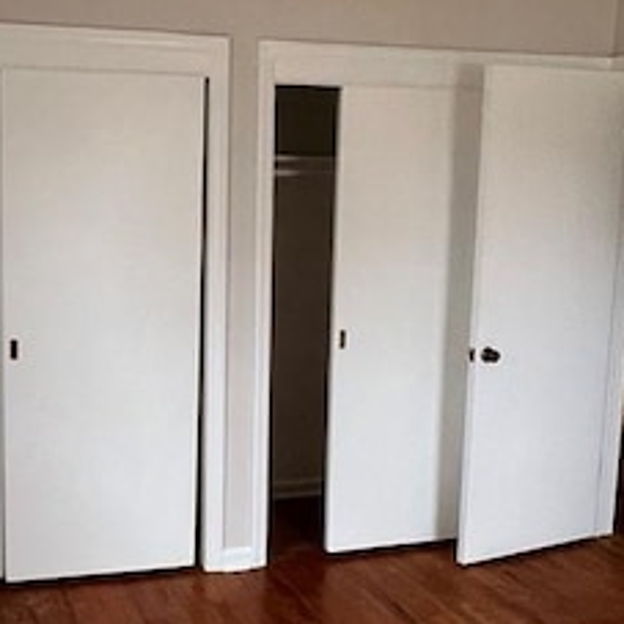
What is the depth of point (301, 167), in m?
4.367
